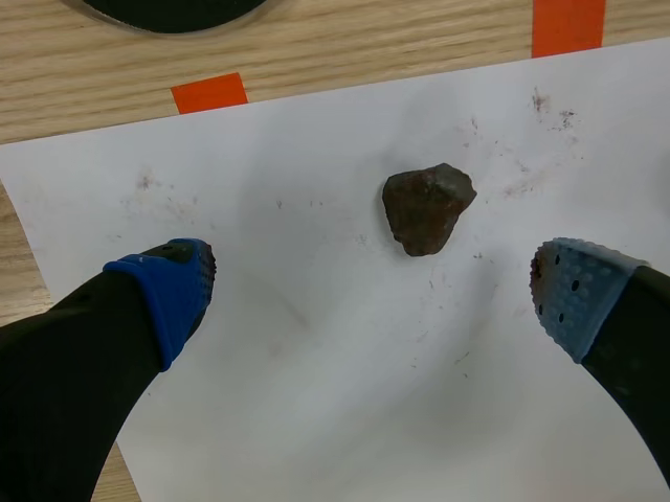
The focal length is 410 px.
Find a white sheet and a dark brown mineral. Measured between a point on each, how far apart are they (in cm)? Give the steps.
White sheet: pixel (315, 409), depth: about 16.0 cm
Dark brown mineral: pixel (426, 207), depth: about 11.5 cm
Gap across the image: about 8.0 cm
Depth gap = 16.0 - 11.5 = 4.5 cm
Straight-line distance = sqrt(gap across the image^2 + depth gap^2) = sqrt(8.0^2 + 4.5^2) = 9.2 cm
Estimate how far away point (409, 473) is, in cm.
17.5
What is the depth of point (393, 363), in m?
0.153
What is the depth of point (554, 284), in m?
0.099
